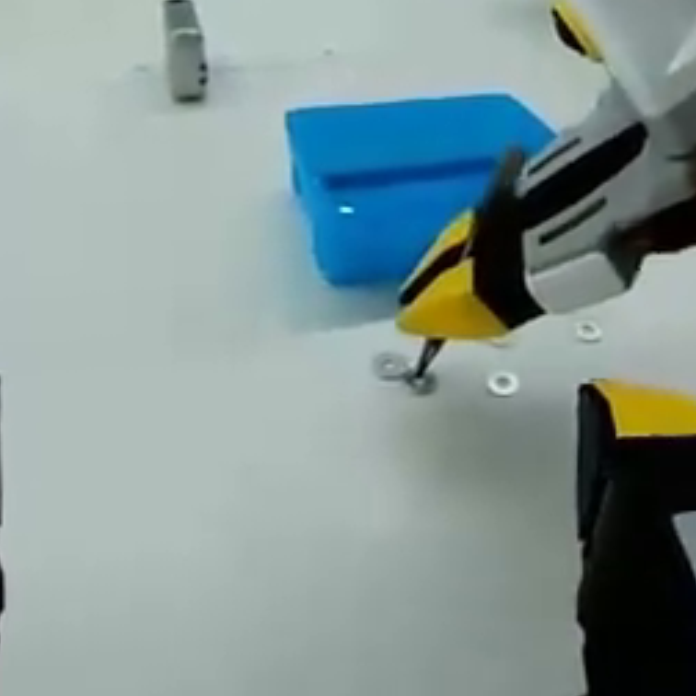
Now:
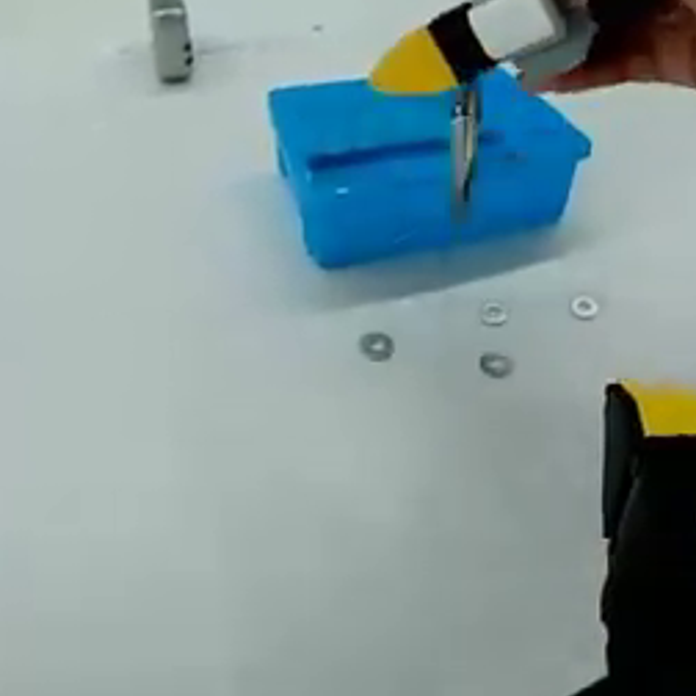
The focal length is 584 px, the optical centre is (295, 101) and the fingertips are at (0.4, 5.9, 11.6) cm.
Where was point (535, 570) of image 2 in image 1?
[534, 584]
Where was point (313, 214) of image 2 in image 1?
[324, 232]
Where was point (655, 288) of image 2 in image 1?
[657, 314]
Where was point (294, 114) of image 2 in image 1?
[310, 135]
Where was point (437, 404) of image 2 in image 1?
[444, 421]
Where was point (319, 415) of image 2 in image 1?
[328, 429]
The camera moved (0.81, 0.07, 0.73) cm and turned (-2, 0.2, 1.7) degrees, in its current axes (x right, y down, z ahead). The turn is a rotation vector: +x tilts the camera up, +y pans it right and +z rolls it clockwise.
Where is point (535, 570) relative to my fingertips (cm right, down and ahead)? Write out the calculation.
Same point in image 1: (534, 584)
Lens distortion: too large to triangulate
Depth by eye ≈ 14.5 cm
Right of the camera ≈ 8.6 cm
Down from the camera ≈ 16.8 cm
From the fingertips = (right, down, depth) - fingertips = (8.6, 16.8, 14.5) - (0.4, 5.9, 11.6) = (8.2, 10.9, 2.9) cm
Is that point where the fingertips would close? no
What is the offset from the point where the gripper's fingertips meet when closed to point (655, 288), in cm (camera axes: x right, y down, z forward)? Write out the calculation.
Same point in image 1: (657, 314)
Lens distortion: too large to triangulate
Depth by eye ≈ 26.4 cm
Right of the camera ≈ 19.7 cm
Down from the camera ≈ 10.3 cm
From the fingertips = (right, down, depth) - fingertips = (19.7, 10.3, 26.4) - (0.4, 5.9, 11.6) = (19.3, 4.4, 14.8) cm
Is that point where the fingertips would close? no
